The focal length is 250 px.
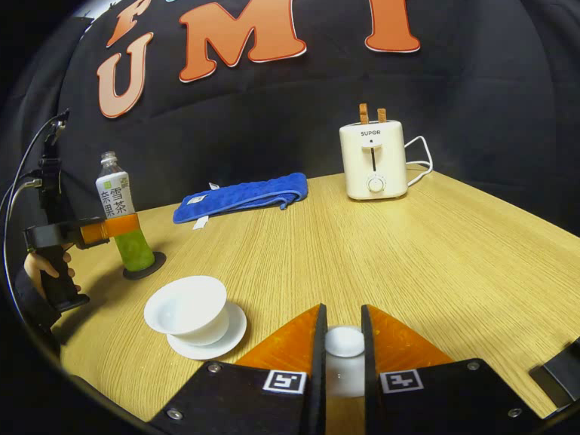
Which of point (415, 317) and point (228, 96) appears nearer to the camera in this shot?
point (415, 317)

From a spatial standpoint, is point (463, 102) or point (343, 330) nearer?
point (343, 330)

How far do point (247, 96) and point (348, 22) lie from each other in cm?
38.9

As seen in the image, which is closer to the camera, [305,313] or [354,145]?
[305,313]

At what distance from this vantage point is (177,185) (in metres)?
0.76

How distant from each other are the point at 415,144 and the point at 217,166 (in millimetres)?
627

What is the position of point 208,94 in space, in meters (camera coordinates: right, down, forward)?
(-0.260, -0.396, 0.606)

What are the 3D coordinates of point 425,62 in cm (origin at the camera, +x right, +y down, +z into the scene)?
(37.2, -52.6, 49.7)

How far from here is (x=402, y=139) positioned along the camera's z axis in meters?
0.42

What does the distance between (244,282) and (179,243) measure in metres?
0.23

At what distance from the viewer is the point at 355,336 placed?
11.3cm

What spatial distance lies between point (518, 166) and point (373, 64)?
571 mm

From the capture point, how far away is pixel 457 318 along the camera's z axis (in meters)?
0.15

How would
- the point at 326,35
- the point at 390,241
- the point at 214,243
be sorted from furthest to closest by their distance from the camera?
the point at 326,35 → the point at 214,243 → the point at 390,241

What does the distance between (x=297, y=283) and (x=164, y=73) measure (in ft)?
2.51

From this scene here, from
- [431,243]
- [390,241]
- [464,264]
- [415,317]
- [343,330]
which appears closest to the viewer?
[343,330]

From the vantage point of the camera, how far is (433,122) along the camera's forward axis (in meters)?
0.60

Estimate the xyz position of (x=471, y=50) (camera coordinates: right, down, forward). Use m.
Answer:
(0.525, -0.590, 0.416)

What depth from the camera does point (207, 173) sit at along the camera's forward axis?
738 millimetres

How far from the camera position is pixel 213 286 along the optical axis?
192mm

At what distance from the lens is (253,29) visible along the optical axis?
0.49 meters

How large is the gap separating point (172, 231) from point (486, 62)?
1.03 m

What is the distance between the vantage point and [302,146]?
0.69 meters
